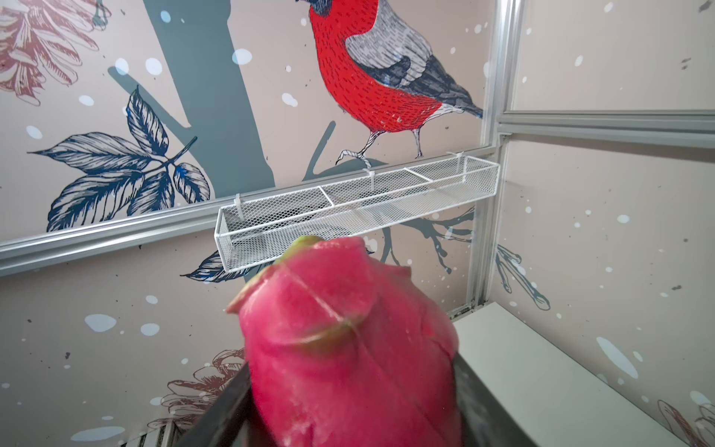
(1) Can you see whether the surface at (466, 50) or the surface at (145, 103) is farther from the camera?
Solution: the surface at (466, 50)
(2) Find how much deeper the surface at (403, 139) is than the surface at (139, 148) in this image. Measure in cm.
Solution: approx. 14.3 centimetres
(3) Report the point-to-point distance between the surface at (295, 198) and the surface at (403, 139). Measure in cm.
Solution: approx. 22.8 centimetres
